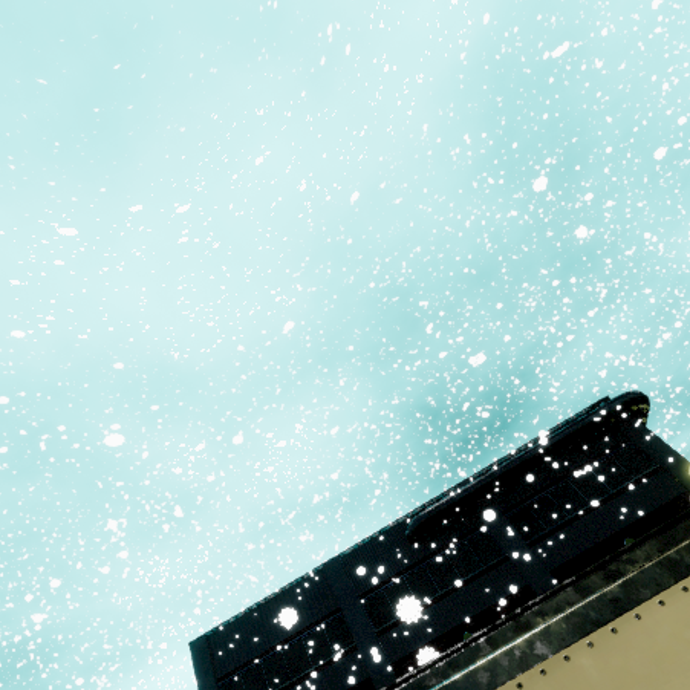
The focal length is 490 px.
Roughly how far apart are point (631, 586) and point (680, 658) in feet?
0.99

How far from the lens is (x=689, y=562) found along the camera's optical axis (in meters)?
2.22

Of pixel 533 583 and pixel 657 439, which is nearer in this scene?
pixel 533 583

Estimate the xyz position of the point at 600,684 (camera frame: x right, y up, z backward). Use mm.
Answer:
(1070, -1449, -2009)

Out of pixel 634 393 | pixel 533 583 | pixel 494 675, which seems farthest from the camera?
pixel 634 393

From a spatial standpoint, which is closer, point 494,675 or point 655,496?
point 494,675

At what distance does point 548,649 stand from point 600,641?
220mm

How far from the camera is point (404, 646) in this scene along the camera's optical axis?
814 inches

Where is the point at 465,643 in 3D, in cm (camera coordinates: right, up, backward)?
(57, -144, -224)

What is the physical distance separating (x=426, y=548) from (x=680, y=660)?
2325 centimetres

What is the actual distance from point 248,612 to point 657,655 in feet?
84.9

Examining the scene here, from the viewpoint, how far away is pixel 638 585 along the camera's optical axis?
2.21 meters

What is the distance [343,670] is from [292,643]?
9.41 feet

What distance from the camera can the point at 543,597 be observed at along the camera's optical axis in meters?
2.28

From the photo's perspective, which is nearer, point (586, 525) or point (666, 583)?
point (666, 583)

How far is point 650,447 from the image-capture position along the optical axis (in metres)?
23.4

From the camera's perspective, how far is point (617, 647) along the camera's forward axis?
6.83 ft

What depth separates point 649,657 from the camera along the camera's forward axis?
203 centimetres

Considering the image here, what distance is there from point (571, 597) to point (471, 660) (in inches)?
22.0

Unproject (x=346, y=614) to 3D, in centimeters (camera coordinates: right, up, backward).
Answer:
(1, -1295, -2208)

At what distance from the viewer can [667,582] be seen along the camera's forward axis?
2.19m

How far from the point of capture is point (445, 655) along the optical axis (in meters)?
2.24

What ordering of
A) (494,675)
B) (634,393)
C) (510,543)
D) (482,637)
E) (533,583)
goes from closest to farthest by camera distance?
(494,675) → (482,637) → (533,583) → (510,543) → (634,393)
